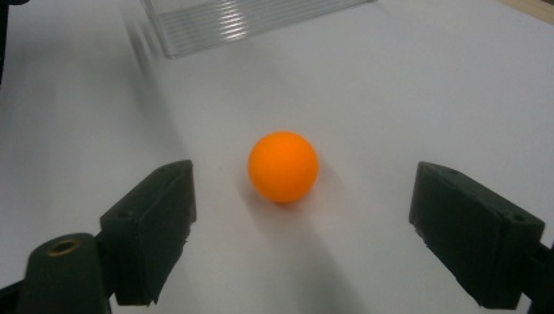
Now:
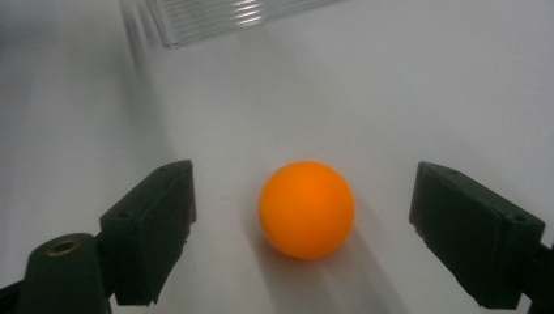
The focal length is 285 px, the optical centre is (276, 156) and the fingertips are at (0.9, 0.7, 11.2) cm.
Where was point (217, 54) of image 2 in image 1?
[211, 62]
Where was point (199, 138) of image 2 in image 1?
[202, 134]
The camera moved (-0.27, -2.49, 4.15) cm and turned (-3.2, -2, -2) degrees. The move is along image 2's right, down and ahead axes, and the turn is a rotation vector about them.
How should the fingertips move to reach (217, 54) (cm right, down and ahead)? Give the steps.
Same point in image 1: (211, 62)
Lens distortion: small
Corrected for the turn = (211, 62) rotated by (3.2, 2, 2) degrees = (224, 43)
Disparity in y = 43 - 54 = -11 px
Pixels from centre = 43 - 156 = -113 px
Depth = (focal length * move down - pixels from centre * move ahead) / disparity = (285 * (-2.49) - (-113) * 4.15) / (-11) = (-709.65 - (-468.95)) / (-11) = -240.7 / (-11) = 21.9 cm
Right of the camera = (x - centre x) * depth / focal length = (217 - 276) * 21.9 / 285 = -4.5 cm
Down from the camera = (y - centre y) * depth / focal length = (54 - 156) * 21.9 / 285 = -7.8 cm
Offset = (right, down, depth) - fingertips = (-4.5, -7.8, 21.9) - (0.9, 0.7, 11.2) = (-5.4, -8.5, 10.7) cm
Would the fingertips close on that exact spot? no
